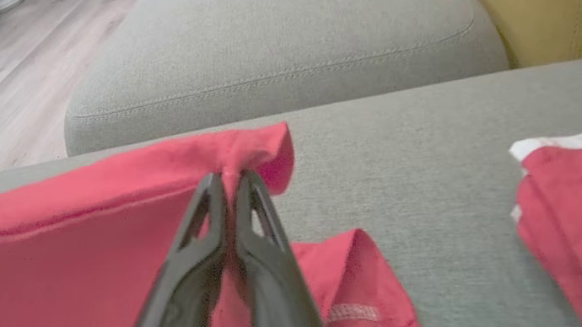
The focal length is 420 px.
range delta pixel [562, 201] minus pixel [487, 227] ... -3.9cm
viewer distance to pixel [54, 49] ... 176.4cm
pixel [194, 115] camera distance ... 47.7cm
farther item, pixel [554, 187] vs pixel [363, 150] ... pixel [363, 150]
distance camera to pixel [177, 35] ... 53.7cm
